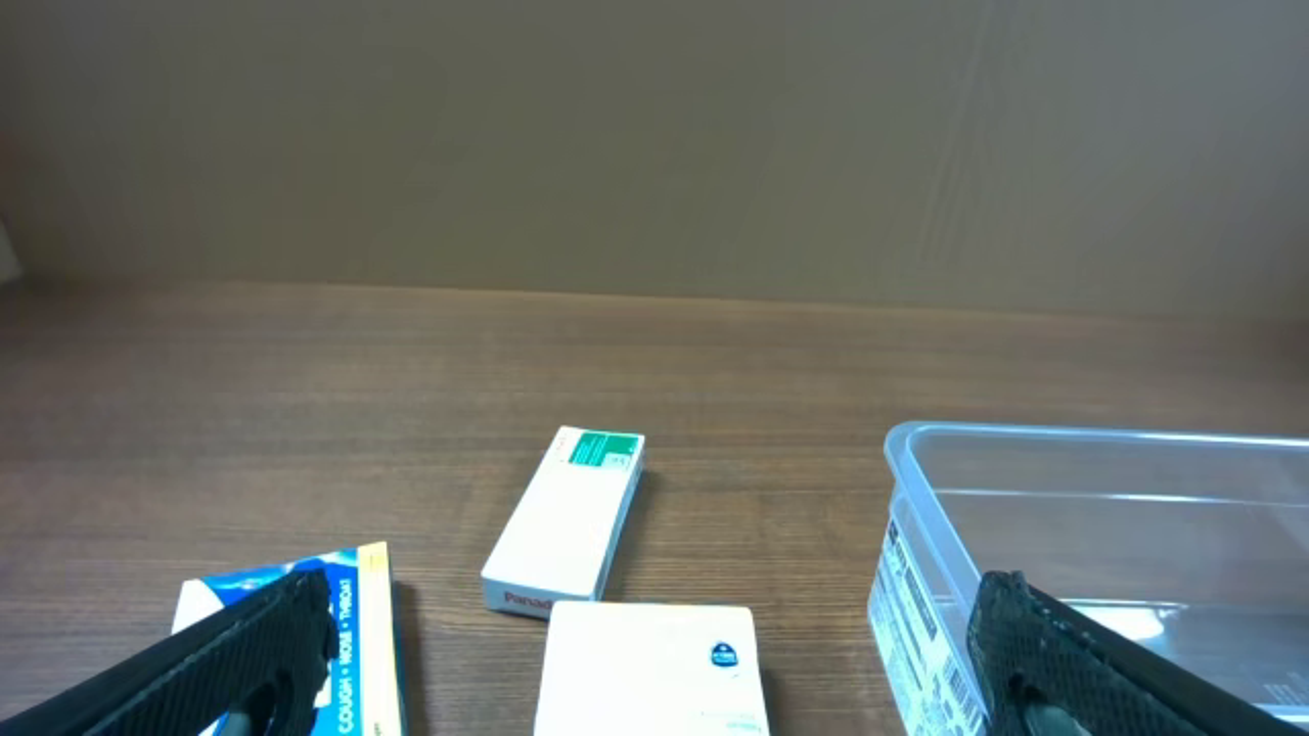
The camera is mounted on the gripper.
Does a 2 centimetres opening suffice to grasp the white box at (553, 555) across its width? (yes/no) No
Report the point-to-point distance between the white box at (553, 555) and the container at (1148, 522). 26.9 centimetres
Range to the container? 29.6 centimetres
Camera-to-white box at (553, 555) range? 30.0 centimetres
